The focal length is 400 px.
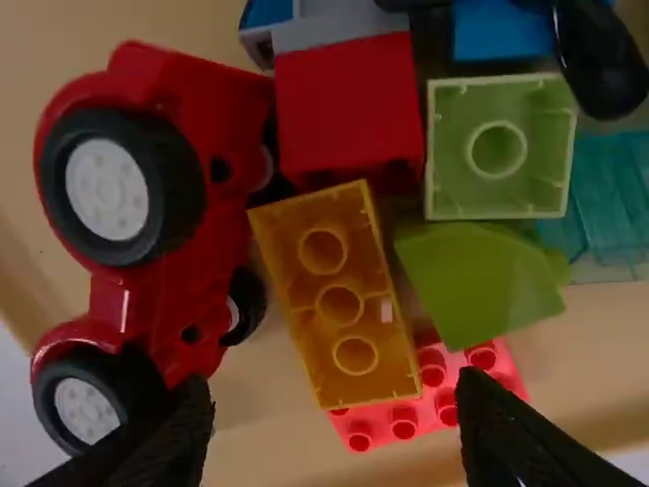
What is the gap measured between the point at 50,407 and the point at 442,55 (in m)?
0.116

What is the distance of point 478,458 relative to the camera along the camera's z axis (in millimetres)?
82

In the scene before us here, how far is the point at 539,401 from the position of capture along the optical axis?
0.134 m

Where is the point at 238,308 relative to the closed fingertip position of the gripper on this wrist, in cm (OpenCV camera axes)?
(-2.8, -1.7, 2.0)

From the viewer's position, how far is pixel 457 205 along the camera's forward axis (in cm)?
9.5

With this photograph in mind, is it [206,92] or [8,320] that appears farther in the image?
[8,320]

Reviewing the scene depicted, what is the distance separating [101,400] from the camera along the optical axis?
71 millimetres

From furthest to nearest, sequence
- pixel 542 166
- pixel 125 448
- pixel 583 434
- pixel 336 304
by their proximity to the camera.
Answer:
1. pixel 583 434
2. pixel 336 304
3. pixel 542 166
4. pixel 125 448

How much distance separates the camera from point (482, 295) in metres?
0.095

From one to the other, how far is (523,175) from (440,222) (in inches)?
0.88

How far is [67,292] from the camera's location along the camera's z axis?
0.489 feet

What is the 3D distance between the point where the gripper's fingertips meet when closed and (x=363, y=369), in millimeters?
21

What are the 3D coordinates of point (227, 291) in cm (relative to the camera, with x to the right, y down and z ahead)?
(-3.0, 1.3, 11.3)

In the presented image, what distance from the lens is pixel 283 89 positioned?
0.093 m

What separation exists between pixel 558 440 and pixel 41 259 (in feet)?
0.553

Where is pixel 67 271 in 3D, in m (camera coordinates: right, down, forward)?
(-0.099, 0.009, 0.146)

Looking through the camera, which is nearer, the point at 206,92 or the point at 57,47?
the point at 206,92

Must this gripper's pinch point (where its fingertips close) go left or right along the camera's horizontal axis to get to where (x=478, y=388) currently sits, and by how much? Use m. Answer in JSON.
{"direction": "right", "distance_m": 0.030}

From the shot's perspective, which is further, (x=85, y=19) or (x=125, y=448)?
(x=85, y=19)

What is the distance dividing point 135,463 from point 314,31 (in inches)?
3.69

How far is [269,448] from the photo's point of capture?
0.520 ft

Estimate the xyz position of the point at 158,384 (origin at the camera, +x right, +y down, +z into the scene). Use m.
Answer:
(-0.034, 0.027, 0.077)

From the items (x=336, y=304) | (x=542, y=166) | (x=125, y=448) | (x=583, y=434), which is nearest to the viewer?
(x=125, y=448)

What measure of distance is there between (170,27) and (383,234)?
0.284 feet

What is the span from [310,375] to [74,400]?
2.37 inches

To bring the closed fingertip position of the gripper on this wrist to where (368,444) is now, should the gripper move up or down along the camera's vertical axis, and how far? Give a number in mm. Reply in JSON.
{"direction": "down", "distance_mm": 34}

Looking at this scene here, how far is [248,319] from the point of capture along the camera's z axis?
0.118m
